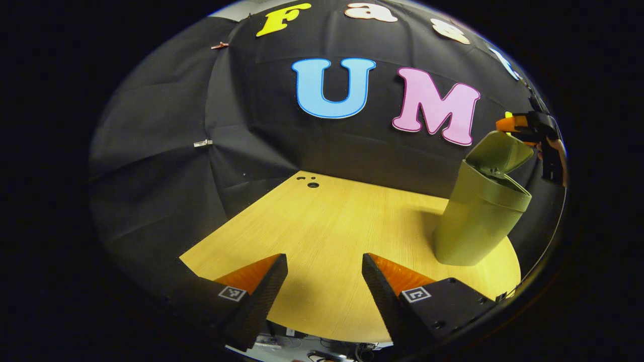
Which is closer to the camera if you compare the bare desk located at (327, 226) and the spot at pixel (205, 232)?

the bare desk located at (327, 226)

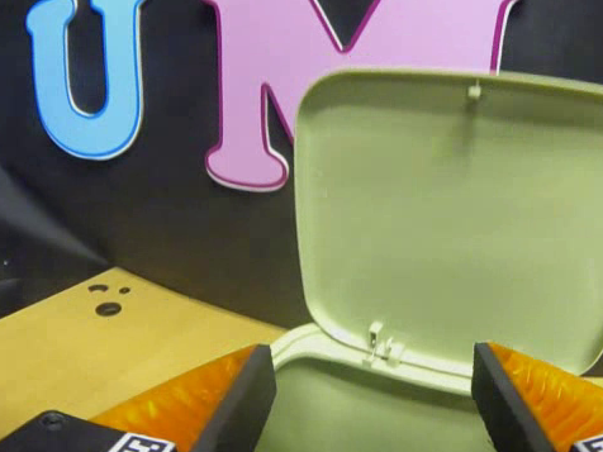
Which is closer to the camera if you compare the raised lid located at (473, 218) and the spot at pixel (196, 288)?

the raised lid located at (473, 218)

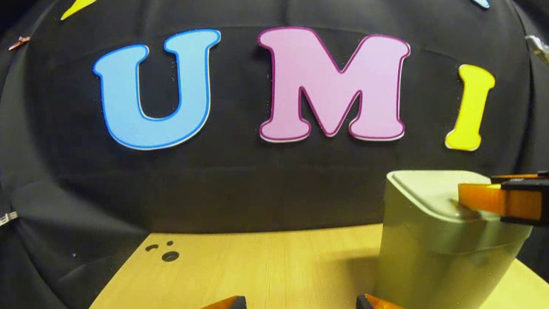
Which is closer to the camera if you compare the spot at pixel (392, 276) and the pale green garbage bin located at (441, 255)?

the pale green garbage bin located at (441, 255)

